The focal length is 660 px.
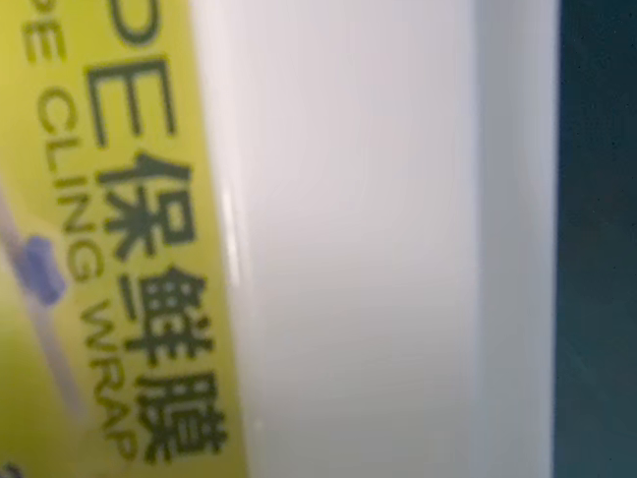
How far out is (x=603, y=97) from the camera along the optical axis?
163mm

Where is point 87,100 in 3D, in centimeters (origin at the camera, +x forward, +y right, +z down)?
(5.8, -2.1, -1.1)

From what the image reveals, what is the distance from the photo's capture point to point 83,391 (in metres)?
0.07

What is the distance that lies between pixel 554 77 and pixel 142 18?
11.9 cm

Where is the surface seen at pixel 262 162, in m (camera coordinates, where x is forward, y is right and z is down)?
(0.063, -0.006, -0.006)

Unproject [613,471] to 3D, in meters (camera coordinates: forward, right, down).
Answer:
(0.184, 0.075, 0.058)

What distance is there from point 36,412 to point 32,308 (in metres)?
0.01

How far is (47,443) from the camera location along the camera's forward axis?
0.214 feet

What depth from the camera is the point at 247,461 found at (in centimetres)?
7.0

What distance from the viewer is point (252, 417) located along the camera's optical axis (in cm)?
6.9

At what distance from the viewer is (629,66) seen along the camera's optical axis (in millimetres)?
163

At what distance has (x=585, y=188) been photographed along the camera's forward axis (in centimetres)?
16.7

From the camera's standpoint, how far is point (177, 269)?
0.06m

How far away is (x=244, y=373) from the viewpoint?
0.223 ft
